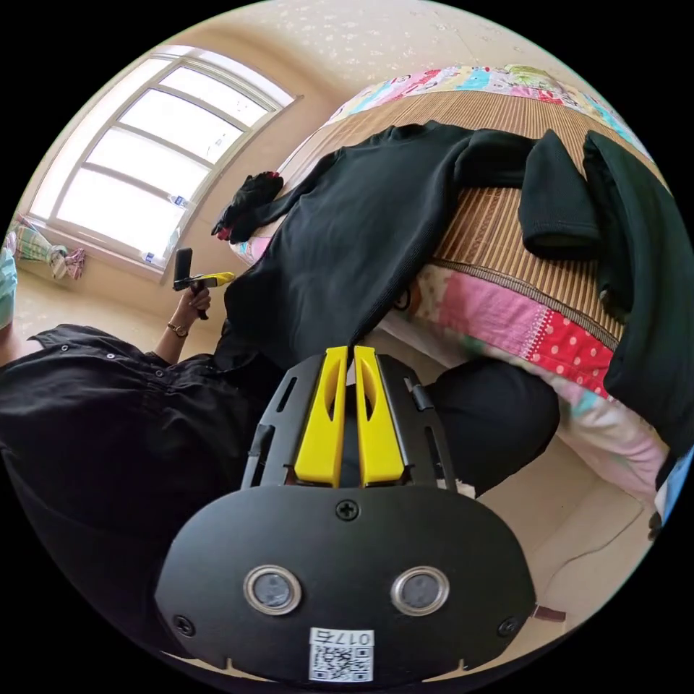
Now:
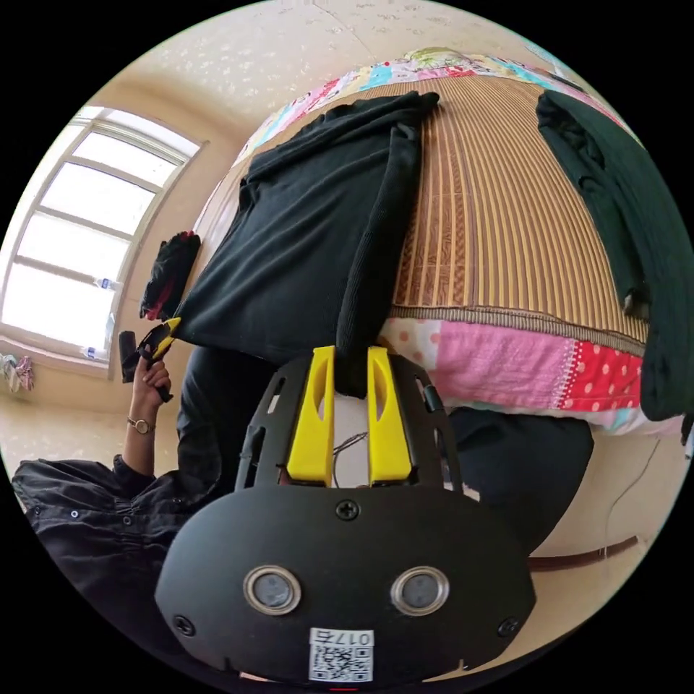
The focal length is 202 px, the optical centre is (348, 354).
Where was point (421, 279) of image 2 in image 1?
[449, 244]
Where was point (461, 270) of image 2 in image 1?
[477, 243]
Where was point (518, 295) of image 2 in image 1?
[511, 266]
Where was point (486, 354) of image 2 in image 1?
[477, 298]
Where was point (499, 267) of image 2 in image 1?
[504, 247]
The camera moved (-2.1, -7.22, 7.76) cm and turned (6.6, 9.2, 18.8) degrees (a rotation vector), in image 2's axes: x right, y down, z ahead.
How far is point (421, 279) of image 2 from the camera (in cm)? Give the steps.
Same point in image 1: (449, 244)
Lens distortion: too large to triangulate
Estimated depth ≈ 16.1 cm
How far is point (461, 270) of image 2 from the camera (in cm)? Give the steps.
Same point in image 1: (477, 243)
Lens distortion: too large to triangulate
Estimated depth ≈ 14.4 cm
